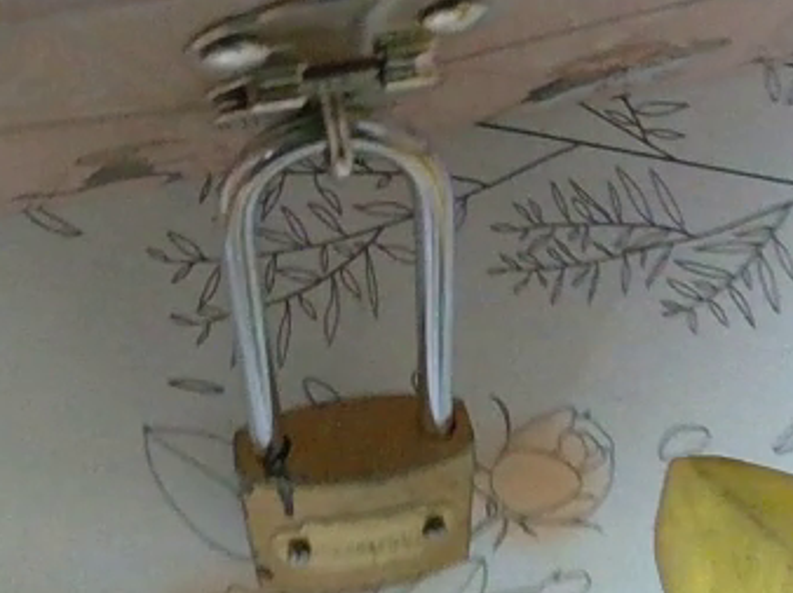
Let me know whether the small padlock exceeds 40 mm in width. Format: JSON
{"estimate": false}
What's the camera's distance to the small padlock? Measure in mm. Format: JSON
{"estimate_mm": 109}
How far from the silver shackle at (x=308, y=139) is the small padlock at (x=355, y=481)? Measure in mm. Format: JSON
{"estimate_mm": 47}
